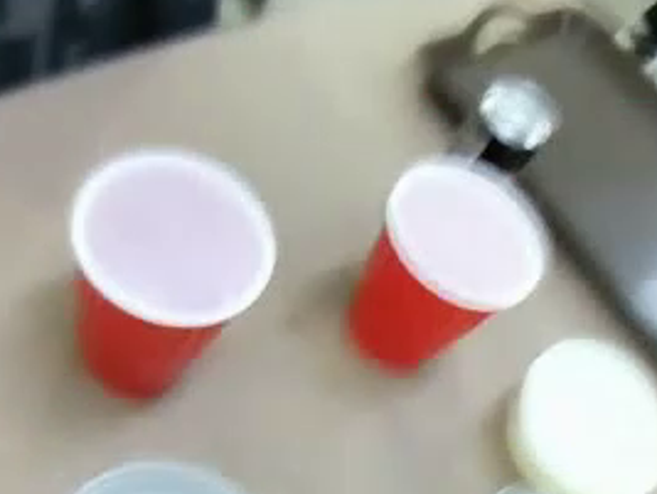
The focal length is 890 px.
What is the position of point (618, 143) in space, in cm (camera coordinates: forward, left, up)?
(81.4, -27.3, 10.2)

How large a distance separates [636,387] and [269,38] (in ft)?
1.281

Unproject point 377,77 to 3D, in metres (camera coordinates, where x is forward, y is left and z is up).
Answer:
(0.732, -0.039, 0.141)

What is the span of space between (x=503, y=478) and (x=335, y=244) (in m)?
0.192

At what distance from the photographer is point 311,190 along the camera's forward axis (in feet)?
2.064

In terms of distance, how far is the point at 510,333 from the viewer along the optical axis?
2.053ft

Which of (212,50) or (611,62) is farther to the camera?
(611,62)

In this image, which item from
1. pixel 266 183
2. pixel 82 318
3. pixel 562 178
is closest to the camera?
pixel 82 318

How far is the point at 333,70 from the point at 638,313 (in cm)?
31.0

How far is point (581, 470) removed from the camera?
512mm

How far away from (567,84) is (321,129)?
0.293 metres

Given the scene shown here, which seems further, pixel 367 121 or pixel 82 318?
pixel 367 121

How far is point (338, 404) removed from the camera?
0.535 metres

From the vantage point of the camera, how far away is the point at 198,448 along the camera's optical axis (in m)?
0.482

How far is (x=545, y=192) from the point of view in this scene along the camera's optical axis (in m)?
0.709

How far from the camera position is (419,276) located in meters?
0.474

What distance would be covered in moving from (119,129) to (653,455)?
1.363 feet

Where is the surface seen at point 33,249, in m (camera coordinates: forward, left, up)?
(0.515, 0.177, 0.001)

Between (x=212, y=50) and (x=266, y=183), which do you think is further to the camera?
(x=212, y=50)

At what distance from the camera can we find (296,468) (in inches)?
19.57

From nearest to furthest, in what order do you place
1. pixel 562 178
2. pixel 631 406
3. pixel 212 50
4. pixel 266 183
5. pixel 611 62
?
1. pixel 631 406
2. pixel 266 183
3. pixel 212 50
4. pixel 562 178
5. pixel 611 62

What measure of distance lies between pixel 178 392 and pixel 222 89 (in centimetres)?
25.2

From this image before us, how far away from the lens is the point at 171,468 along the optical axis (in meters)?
0.417
